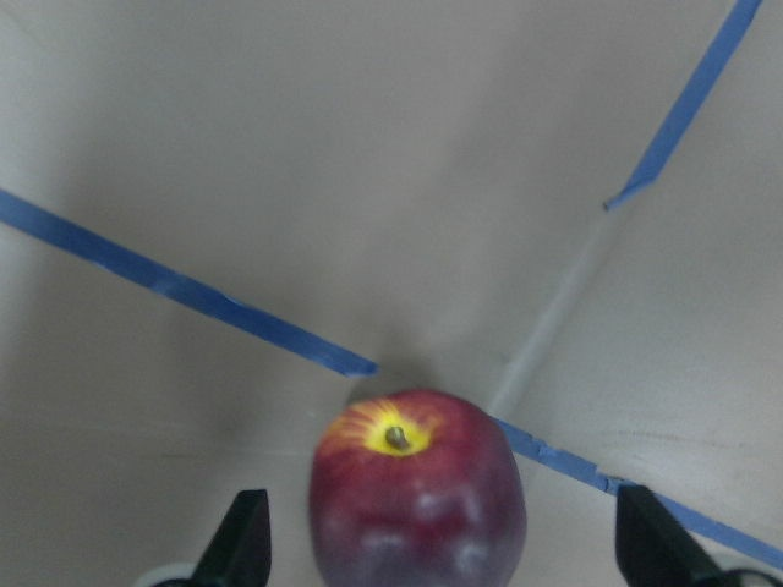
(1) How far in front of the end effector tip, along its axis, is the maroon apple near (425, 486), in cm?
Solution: 3.7 centimetres
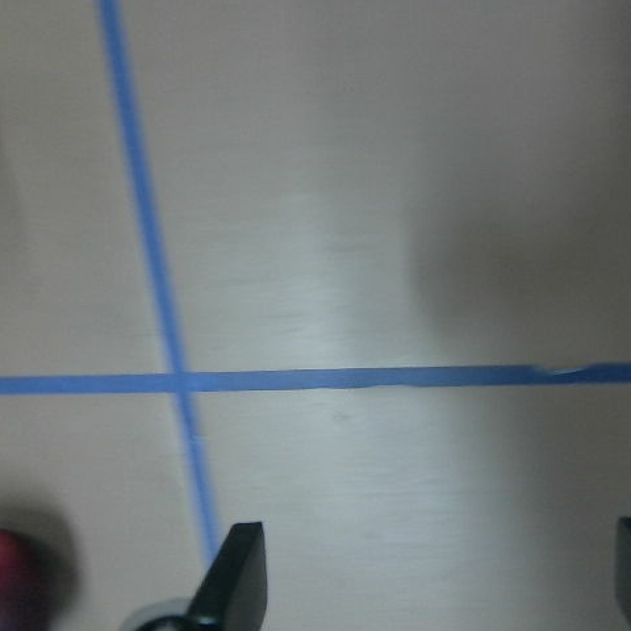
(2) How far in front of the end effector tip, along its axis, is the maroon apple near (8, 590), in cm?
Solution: 15.5 centimetres
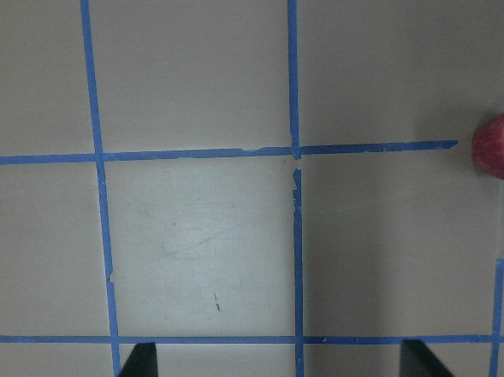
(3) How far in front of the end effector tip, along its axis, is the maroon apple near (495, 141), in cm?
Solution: 26.6 centimetres
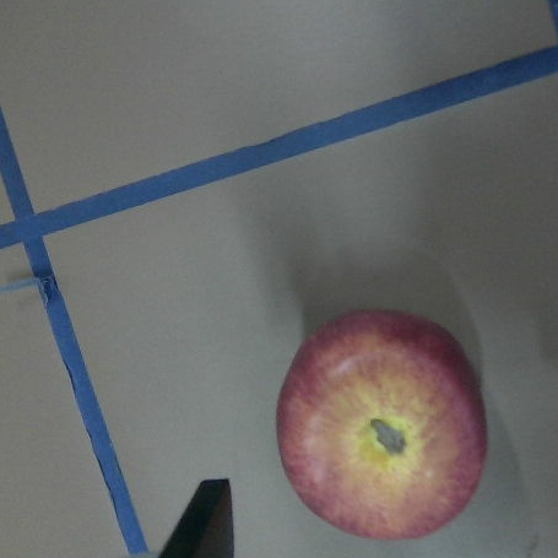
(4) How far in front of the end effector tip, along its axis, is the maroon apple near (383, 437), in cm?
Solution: 2.7 centimetres
